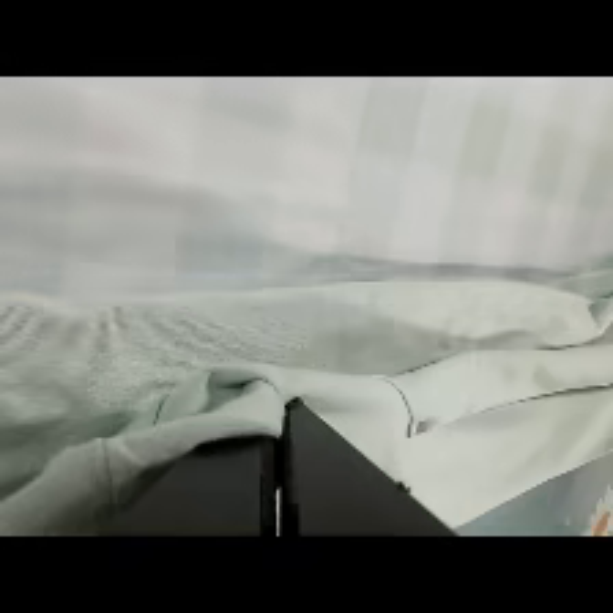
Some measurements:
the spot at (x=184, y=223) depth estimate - 22.9cm
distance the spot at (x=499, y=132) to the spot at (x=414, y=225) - 7.8cm
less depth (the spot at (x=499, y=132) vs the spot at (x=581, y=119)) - the spot at (x=499, y=132)
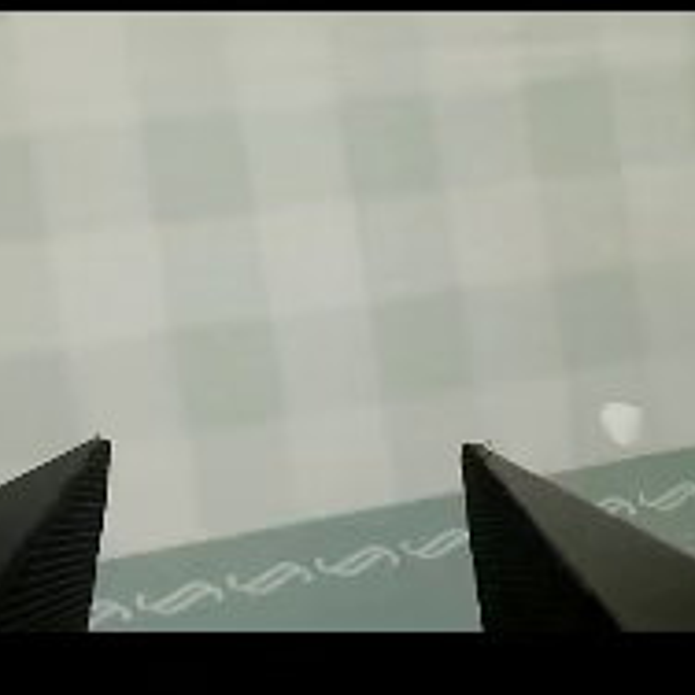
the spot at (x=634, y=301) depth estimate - 38.1cm
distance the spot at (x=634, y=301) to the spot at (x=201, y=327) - 18.2cm
